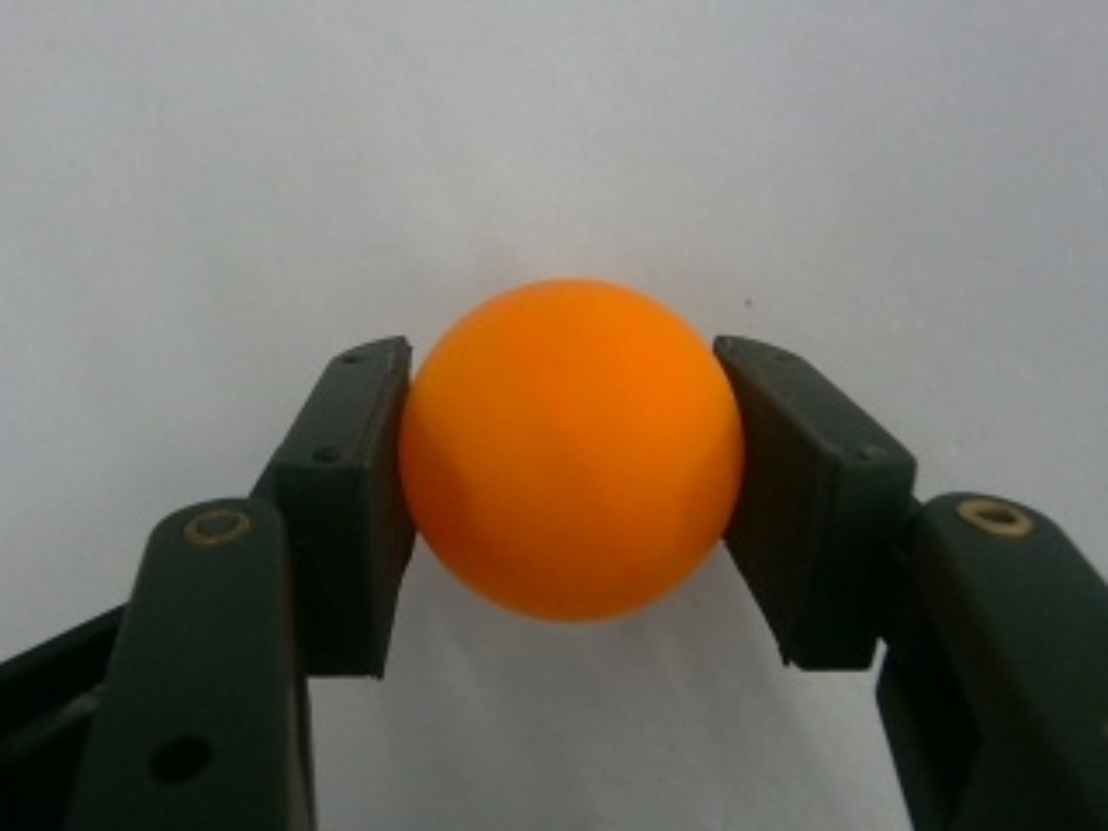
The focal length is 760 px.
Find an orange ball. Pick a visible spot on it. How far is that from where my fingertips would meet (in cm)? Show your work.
Where the fingertips would meet: pixel (567, 458), depth ≈ 11.2 cm
Orange ball: pixel (573, 438), depth ≈ 8.5 cm
Forward = object depth - fingertip depth = 8.5 - 11.2 = -2.7 cm
Right of the fingertips ≈ -0.1 cm
Down from the fingertips ≈ -0.4 cm
Distance = sqrt(forward^2 + right^2 + down^2) = sqrt((-2.7)^2 + (-0.1)^2 + (-0.4)^2) = 2.7 cm
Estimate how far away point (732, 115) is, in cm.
12.6
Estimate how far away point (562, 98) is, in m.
0.128
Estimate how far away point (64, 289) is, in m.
0.132
